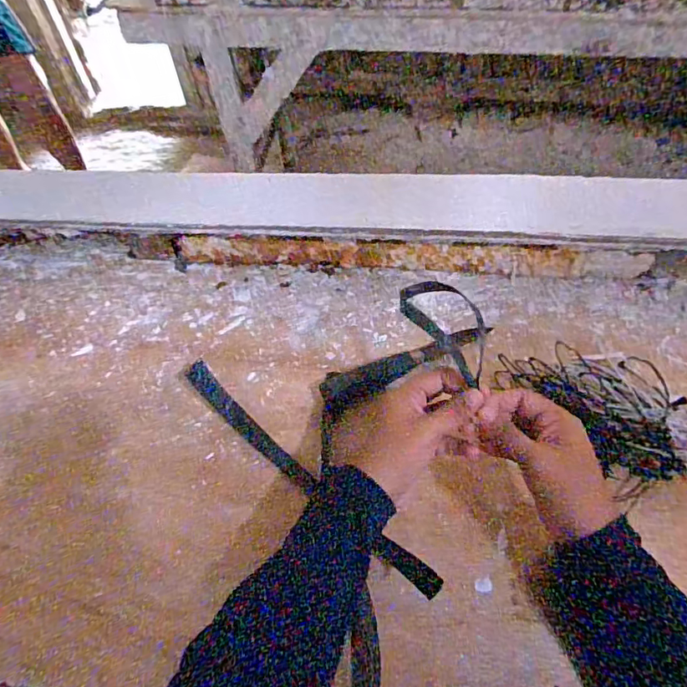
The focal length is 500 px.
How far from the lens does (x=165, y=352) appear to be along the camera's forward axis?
0.548 m

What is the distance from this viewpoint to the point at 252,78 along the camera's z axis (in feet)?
4.622

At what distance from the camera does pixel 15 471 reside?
461mm

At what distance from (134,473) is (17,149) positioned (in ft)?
6.449

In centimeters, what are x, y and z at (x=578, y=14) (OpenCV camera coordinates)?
(55.6, -77.8, 117.1)

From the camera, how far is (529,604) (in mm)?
373

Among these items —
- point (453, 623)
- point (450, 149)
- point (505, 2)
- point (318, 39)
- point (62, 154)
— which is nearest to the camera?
point (453, 623)

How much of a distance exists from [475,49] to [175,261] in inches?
40.71

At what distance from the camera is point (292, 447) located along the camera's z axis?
1.529 ft

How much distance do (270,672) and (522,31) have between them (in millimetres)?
1405

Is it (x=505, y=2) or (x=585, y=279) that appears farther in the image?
(x=505, y=2)

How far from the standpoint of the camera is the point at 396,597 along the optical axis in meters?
0.380

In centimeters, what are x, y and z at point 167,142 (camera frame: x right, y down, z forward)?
(-88.3, -100.7, 250.5)

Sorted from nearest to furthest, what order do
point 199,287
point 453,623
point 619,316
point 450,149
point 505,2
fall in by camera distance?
1. point 453,623
2. point 619,316
3. point 199,287
4. point 505,2
5. point 450,149

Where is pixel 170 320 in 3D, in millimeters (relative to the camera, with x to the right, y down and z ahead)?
(-201, -27, 578)

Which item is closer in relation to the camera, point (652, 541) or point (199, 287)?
point (652, 541)

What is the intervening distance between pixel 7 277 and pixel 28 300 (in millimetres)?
65

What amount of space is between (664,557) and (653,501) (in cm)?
4.4

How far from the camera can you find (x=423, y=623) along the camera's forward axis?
373 mm

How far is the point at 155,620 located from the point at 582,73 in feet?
4.940

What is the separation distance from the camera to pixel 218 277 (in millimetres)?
624

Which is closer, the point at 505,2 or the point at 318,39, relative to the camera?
the point at 505,2

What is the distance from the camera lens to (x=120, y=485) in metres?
0.452
